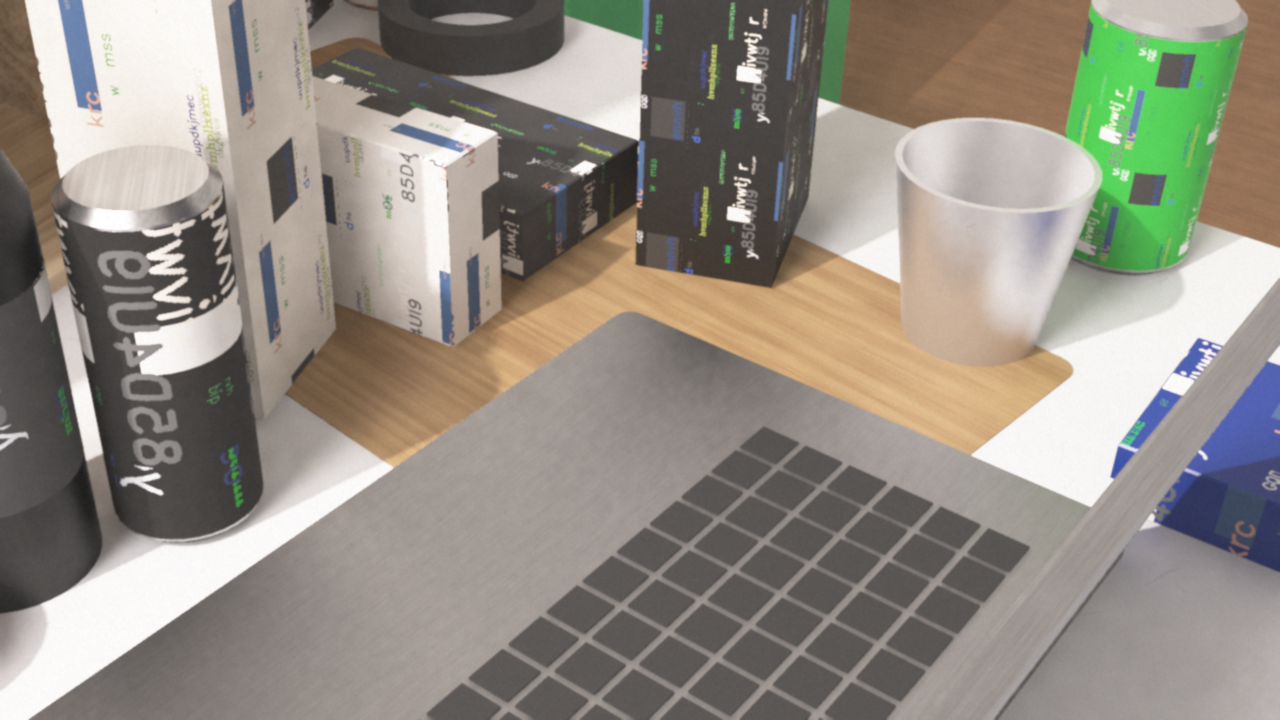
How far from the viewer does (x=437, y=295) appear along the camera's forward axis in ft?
2.158

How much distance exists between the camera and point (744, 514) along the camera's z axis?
1.853 feet

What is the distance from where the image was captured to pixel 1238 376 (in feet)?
0.979

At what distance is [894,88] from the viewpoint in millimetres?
2464

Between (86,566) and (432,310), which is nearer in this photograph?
(86,566)

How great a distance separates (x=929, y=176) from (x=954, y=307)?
0.214 feet

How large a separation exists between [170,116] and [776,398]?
0.250 meters

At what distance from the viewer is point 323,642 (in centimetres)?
50.8

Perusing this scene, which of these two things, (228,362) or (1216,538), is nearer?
(228,362)

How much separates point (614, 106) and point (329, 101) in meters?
0.238

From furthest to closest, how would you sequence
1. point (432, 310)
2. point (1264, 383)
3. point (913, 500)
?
point (432, 310) → point (1264, 383) → point (913, 500)

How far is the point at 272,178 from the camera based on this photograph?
59.3 cm

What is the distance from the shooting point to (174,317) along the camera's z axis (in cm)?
50.9

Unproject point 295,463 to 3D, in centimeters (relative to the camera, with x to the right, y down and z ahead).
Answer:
(-13.1, 3.9, 60.3)

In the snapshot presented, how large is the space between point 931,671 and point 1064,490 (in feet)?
0.425

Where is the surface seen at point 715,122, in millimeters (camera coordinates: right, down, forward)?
(32, -101, 678)

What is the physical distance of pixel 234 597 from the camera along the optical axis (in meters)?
0.524
